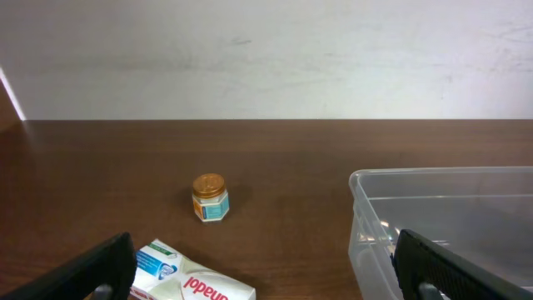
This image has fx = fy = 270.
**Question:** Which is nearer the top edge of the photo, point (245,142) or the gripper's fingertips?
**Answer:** Point (245,142).

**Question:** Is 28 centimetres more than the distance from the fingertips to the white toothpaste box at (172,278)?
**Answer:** Yes.

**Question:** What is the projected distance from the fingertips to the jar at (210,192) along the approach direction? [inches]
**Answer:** 7.8 inches.

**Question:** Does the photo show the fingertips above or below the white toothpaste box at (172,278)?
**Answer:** Above.

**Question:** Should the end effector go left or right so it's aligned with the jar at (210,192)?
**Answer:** Left.

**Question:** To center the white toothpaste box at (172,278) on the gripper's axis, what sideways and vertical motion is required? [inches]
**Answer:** Left by 3.3 inches and down by 5.3 inches.

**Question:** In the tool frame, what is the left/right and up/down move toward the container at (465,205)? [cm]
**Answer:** Right by 21.3 centimetres and down by 10.7 centimetres.

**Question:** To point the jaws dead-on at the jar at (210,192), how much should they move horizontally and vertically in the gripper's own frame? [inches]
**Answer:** Left by 2.7 inches and down by 4.5 inches.

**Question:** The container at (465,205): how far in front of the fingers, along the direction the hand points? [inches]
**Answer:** 6.4 inches.

